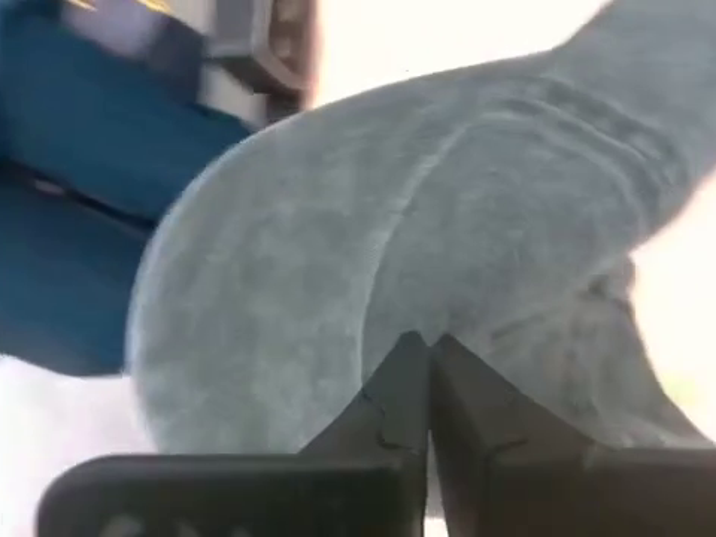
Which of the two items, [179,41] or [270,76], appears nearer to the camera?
[270,76]

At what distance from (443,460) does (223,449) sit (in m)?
0.07

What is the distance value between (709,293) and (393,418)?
193 mm

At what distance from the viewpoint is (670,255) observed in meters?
0.20

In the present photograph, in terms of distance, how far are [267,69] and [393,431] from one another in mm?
184

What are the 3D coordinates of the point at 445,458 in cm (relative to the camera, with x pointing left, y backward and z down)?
(-1.5, -8.3, 3.3)

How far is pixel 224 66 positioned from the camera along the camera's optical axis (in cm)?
20.7

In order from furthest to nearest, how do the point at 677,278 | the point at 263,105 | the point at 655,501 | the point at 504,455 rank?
the point at 263,105 → the point at 677,278 → the point at 504,455 → the point at 655,501

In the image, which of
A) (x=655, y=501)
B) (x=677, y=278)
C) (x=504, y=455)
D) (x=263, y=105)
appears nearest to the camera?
(x=655, y=501)

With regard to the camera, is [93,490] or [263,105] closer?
[93,490]

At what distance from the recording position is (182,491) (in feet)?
0.12

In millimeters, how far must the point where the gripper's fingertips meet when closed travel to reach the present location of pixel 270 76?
155

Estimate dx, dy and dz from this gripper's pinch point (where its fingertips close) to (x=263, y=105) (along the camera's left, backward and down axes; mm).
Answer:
(63, -134, -100)

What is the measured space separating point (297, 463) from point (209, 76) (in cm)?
25.7

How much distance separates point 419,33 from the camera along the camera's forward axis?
23.0 centimetres

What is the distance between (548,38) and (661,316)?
0.13 meters

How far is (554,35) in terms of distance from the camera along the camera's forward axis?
213 mm

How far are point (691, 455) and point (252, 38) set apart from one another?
0.20m

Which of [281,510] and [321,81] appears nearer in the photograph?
[281,510]

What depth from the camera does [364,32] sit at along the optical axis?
0.24 m

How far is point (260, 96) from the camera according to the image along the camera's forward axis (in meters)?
0.24

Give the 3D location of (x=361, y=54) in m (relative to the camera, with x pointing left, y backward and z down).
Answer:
(-0.002, -0.238, -0.105)

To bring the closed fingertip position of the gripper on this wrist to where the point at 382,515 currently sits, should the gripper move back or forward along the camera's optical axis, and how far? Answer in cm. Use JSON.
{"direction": "back", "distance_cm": 7.3}

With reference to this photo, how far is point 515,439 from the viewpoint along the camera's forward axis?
6.1cm

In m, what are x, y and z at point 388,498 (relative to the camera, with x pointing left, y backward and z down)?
(-0.002, -0.035, 0.017)

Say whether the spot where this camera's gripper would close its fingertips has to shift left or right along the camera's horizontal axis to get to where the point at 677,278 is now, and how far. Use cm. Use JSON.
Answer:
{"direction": "right", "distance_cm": 12.0}

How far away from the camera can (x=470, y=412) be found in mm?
69
